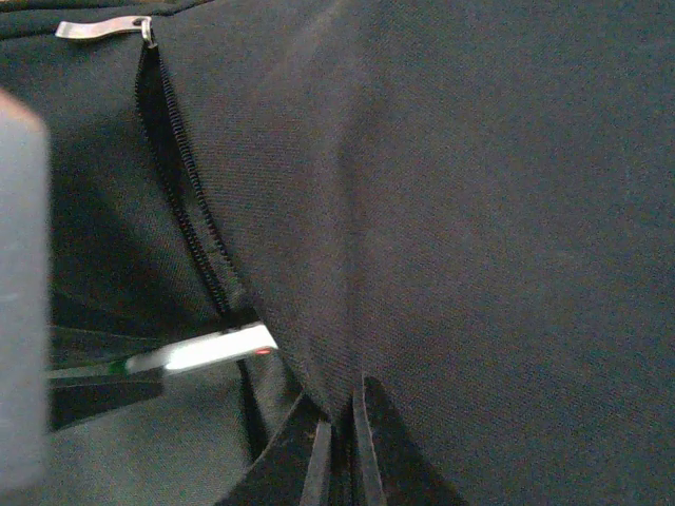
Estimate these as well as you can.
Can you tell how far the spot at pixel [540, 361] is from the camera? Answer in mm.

119mm

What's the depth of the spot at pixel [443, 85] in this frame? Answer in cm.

13.5cm

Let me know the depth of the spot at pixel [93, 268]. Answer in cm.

13.4cm

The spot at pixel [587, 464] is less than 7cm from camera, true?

nope

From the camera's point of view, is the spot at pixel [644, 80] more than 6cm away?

yep

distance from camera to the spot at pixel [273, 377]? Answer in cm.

14.4cm

